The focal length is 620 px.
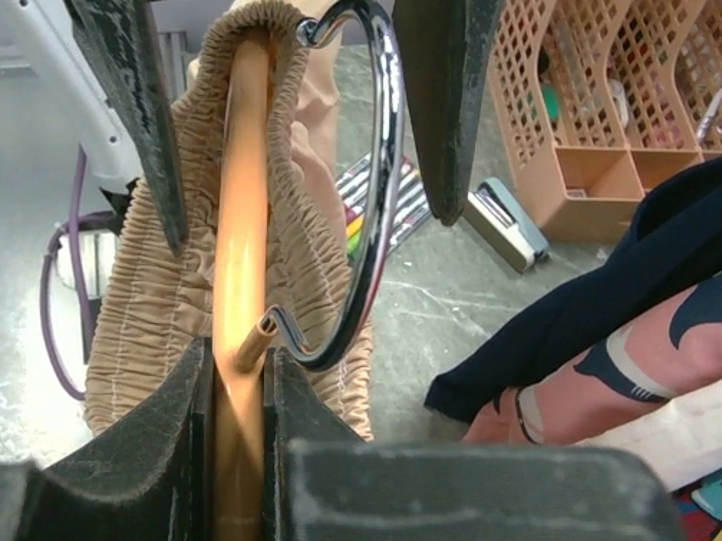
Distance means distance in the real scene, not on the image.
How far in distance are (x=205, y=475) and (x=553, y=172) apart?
0.625m

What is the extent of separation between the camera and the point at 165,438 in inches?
3.25

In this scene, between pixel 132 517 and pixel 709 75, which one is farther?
pixel 709 75

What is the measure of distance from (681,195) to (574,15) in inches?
18.95

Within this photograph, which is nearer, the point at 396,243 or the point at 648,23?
the point at 396,243

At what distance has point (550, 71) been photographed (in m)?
0.805

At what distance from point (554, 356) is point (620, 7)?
442 millimetres

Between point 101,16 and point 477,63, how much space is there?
81mm

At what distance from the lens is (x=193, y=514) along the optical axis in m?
0.086

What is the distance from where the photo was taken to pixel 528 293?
2.254 feet

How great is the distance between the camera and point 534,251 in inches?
26.76

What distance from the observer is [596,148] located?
0.679 m

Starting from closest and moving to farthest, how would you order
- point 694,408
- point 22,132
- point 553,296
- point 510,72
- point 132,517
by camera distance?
point 132,517
point 694,408
point 553,296
point 22,132
point 510,72

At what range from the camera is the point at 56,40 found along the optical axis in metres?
0.401

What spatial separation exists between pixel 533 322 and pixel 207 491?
38.8 cm

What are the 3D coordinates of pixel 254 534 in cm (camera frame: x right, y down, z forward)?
(-1.8, 4.4, 10.2)

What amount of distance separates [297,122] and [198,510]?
112mm

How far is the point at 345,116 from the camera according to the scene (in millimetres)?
740

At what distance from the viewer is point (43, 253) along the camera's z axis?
58.6 cm

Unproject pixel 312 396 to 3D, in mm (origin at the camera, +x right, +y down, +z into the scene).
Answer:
(-8, 21, 105)

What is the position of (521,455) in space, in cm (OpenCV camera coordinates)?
(0.9, 1.0, 3.5)

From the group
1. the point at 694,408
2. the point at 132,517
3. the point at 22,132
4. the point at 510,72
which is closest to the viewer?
the point at 132,517
